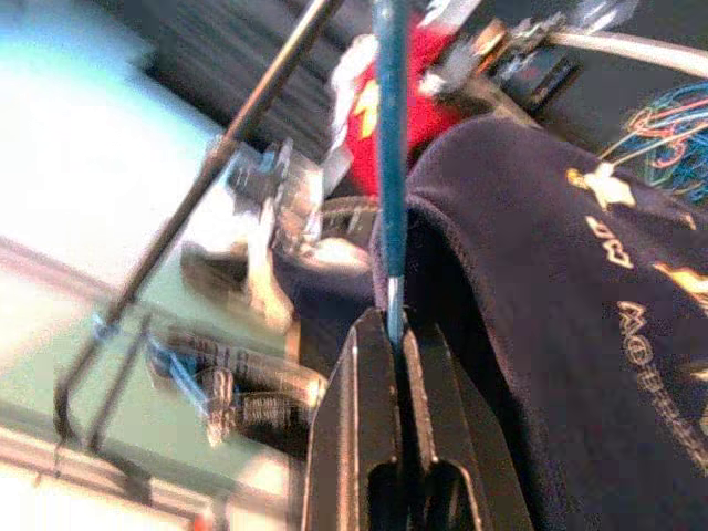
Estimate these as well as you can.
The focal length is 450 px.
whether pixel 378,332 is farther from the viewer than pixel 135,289 No.
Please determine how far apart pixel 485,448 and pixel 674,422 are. 10.3 centimeters.
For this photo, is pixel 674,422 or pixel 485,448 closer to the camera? Pixel 485,448.
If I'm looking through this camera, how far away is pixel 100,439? 68.9 centimeters.
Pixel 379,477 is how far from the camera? 6.5 centimeters.
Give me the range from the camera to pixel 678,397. 14.2 centimeters.
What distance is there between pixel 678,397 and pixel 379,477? 12.6 centimeters.
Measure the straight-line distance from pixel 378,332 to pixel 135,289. 54.2 centimeters.
